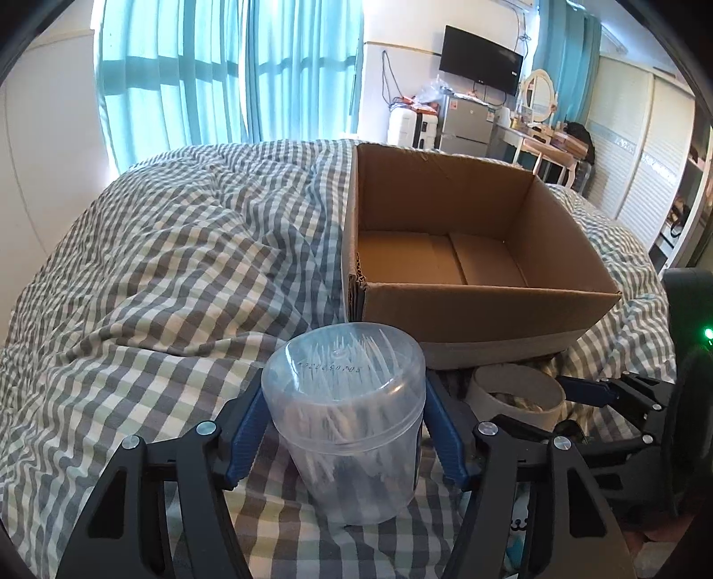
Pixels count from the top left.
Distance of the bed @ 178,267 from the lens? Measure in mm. 180mm
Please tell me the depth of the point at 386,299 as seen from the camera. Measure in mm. 133mm
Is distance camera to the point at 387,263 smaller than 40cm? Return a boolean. true
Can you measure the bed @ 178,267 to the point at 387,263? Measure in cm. 20.1cm
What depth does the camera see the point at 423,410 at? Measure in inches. 3.7in
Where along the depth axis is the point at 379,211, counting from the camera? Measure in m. 0.295m
